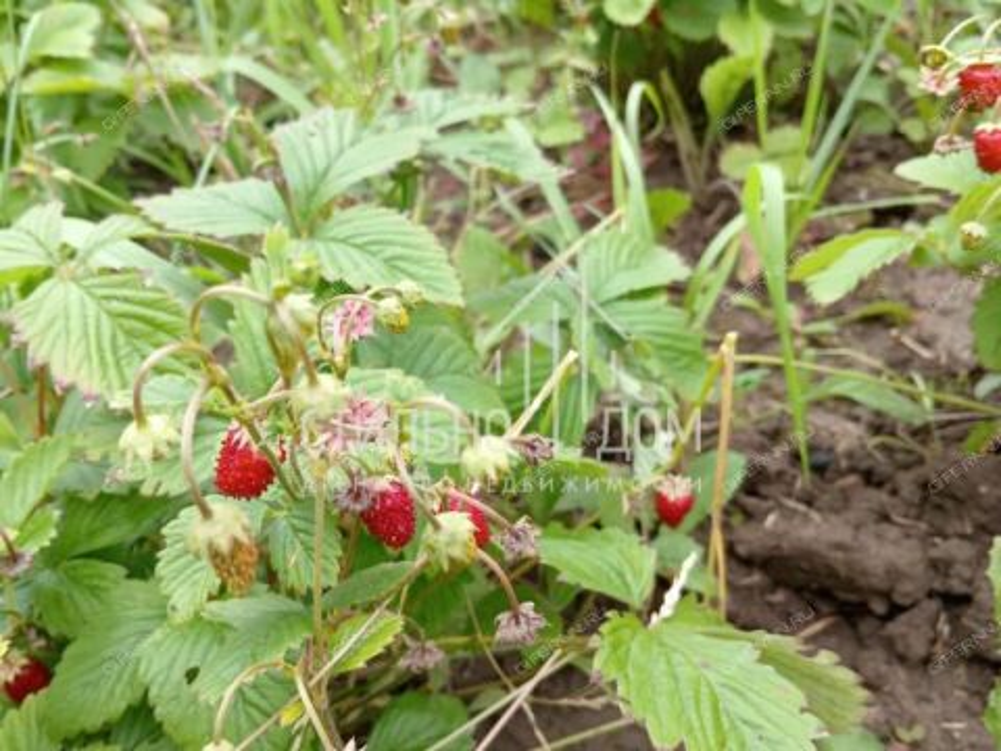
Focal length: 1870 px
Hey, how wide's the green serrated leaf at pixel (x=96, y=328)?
3.4 centimeters.

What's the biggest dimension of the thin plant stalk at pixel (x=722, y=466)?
6.5 centimeters.

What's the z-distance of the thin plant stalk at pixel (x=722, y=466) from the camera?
43.3 centimeters.

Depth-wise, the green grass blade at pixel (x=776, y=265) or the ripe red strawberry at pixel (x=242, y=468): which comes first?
The ripe red strawberry.

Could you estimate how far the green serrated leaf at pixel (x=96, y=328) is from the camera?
39.2 centimeters.

